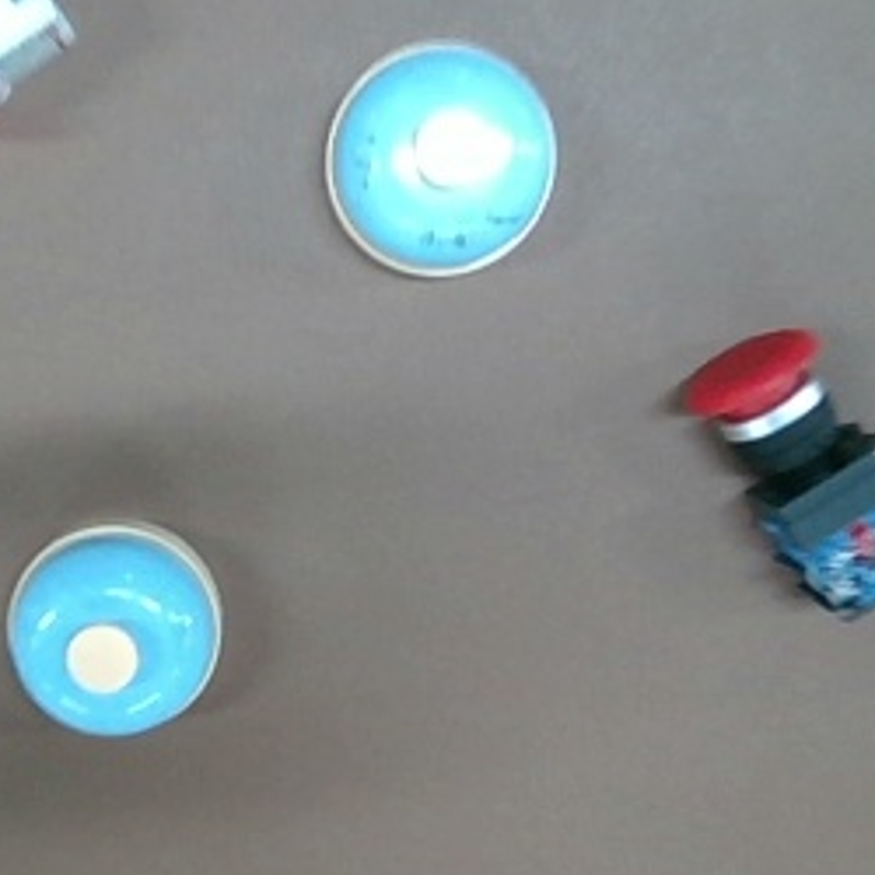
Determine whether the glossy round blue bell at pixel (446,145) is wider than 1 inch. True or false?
true
